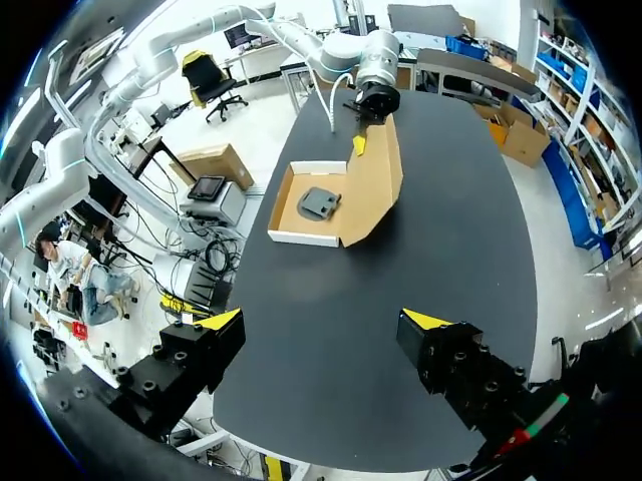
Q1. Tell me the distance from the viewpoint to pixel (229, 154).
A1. approximately 124.6 centimeters

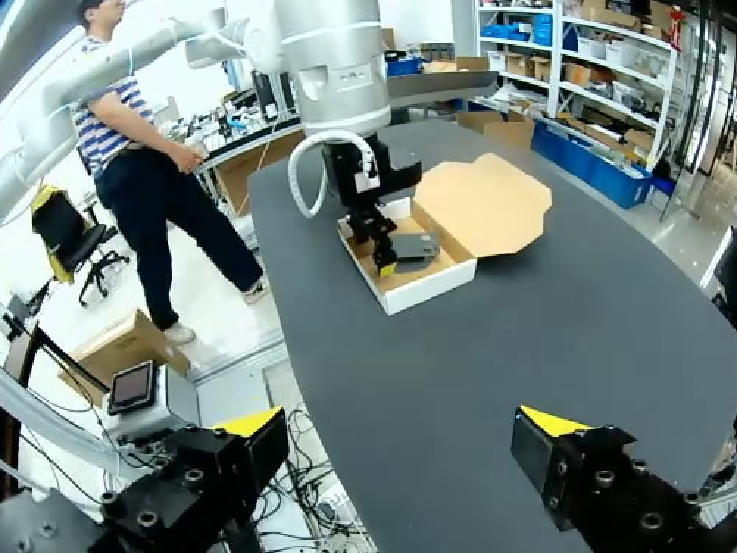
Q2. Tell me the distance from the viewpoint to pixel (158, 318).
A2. approximately 129.1 centimeters

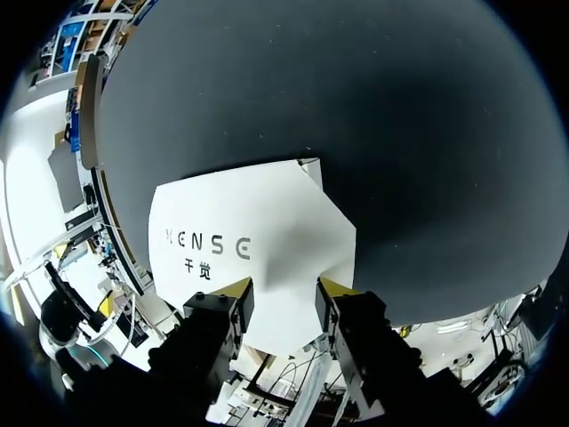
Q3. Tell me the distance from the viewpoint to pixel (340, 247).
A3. approximately 12.2 centimeters

